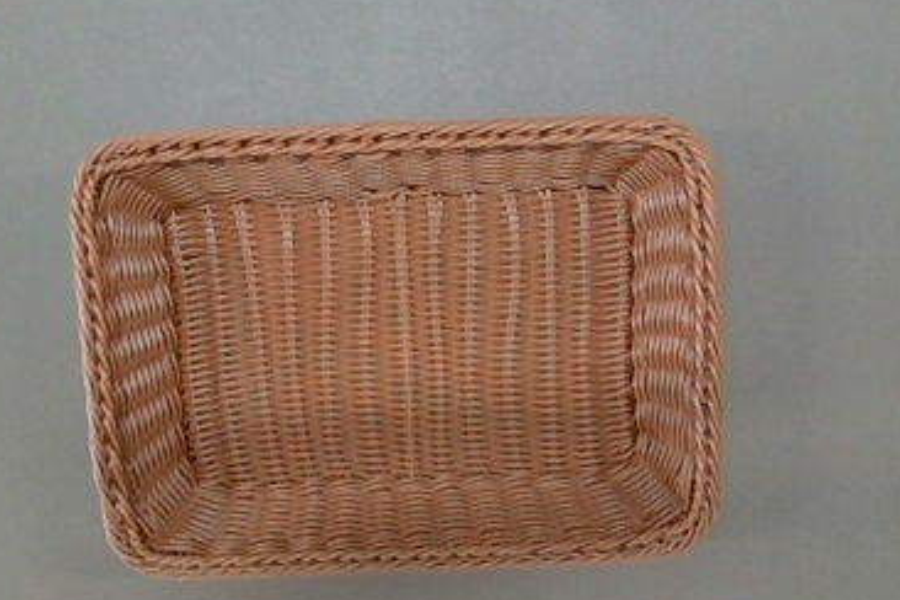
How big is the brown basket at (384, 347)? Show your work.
Physical span ≈ 34.1 cm
Opposite edges: (84, 356), (715, 336)
Span in pixels = √((715 - 84)² + (356 - 336)²) = 631 px
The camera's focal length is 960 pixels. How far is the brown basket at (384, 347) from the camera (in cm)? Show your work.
Distance = focal length · physical span / span in pixels = 960 · 34.1 / 631 = 51.9 cm
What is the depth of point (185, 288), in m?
0.565
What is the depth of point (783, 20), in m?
0.555
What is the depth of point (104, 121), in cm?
55.6
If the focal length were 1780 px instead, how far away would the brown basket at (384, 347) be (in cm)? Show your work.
Distance = focal length · physical span / span in pixels = 1780 · 34.1 / 631 = 96.2 cm
